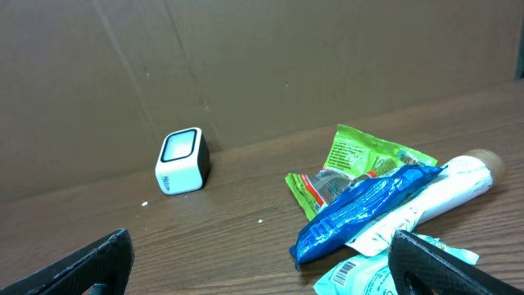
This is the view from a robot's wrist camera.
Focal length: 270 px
Along the approach direction, how far must the gripper still advance to reach the bright green snack packet at (364, 156)?
Along the tool axis, the bright green snack packet at (364, 156) sits beyond the tool tip by 274 mm.
How far are the gripper fingertips from the blue packet at (368, 200)?
Measured at the fingertips, my distance to the blue packet at (368, 200) is 227 mm.
Where is the bright green snack packet at (364, 156) left-right relative to the gripper fingers, and how far?
Lining my fingers up with the bright green snack packet at (364, 156) takes a sideways move of 151 mm to the right.
